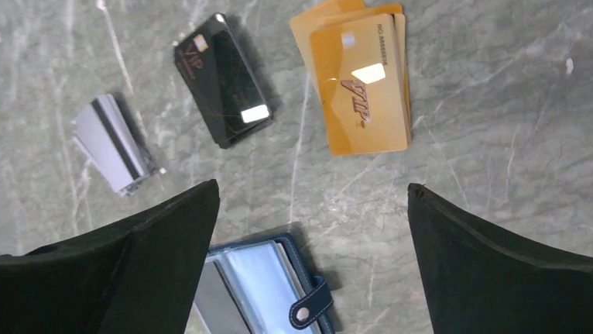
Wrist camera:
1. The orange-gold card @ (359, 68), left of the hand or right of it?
right
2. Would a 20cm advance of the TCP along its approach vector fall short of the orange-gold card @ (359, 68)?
Nope
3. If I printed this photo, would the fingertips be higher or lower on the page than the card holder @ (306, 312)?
Higher
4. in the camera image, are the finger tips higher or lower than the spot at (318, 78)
Lower
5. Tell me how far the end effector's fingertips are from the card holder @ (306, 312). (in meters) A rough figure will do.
0.15
